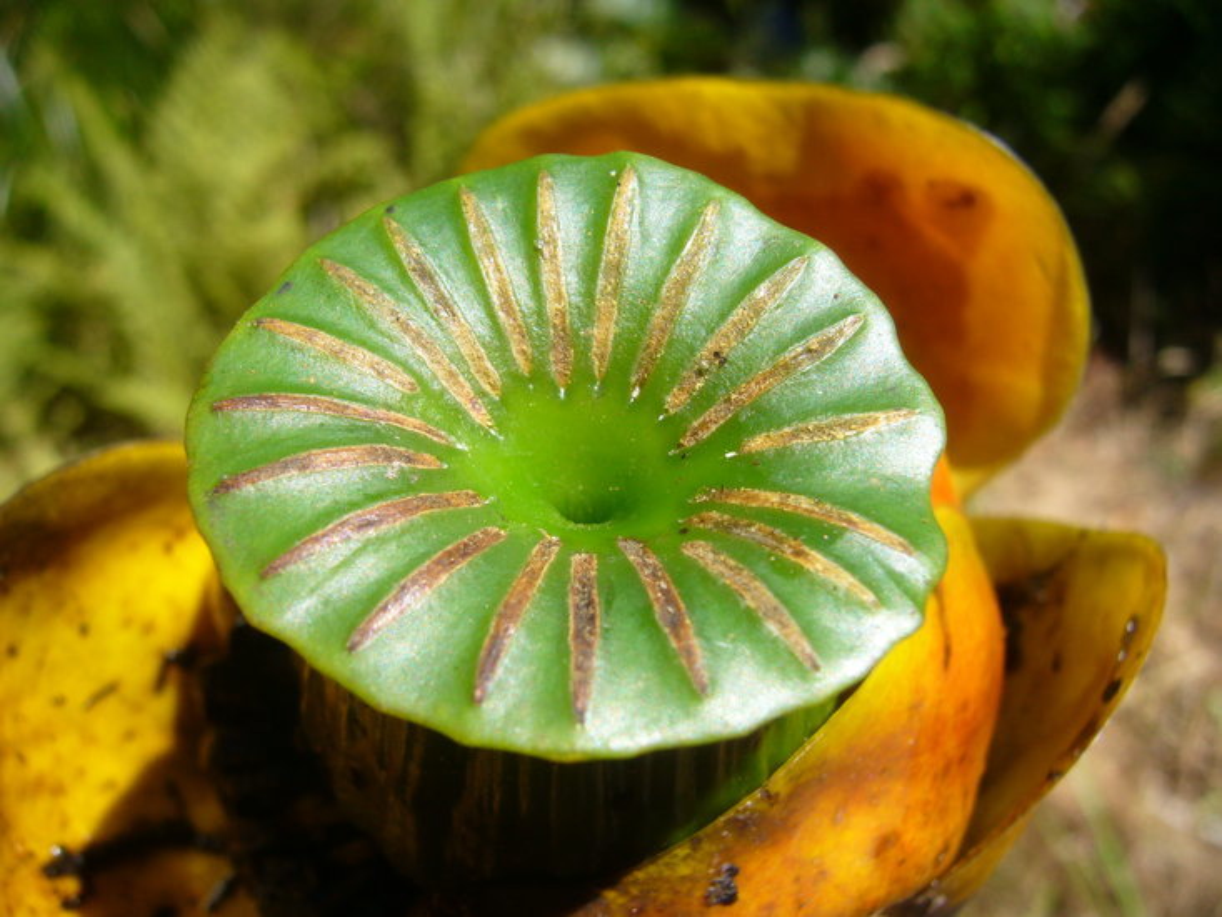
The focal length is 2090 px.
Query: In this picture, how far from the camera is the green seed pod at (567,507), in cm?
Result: 7.2 centimeters.
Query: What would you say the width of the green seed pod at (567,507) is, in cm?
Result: About 2.4 centimeters.
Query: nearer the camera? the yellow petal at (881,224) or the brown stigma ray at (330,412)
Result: The brown stigma ray, it seems.
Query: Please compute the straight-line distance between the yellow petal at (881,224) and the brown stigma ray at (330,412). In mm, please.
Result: Around 32 millimeters, point to point.
